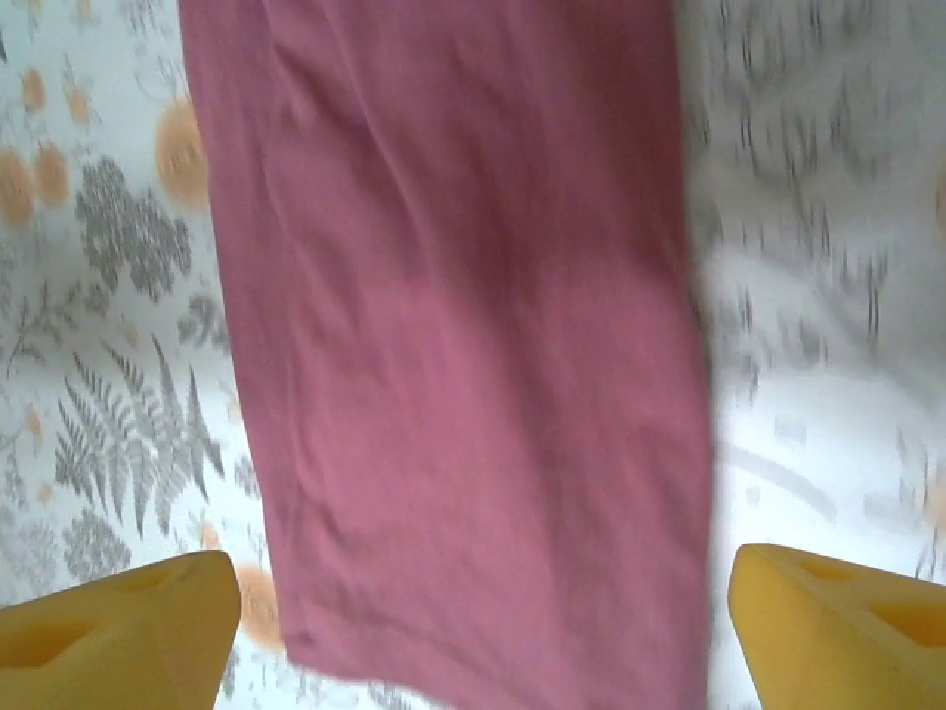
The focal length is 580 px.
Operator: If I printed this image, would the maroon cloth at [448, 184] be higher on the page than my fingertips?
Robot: yes
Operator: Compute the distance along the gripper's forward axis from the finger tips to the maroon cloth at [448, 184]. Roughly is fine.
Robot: 10 centimetres
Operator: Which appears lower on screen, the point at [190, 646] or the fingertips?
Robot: the point at [190, 646]
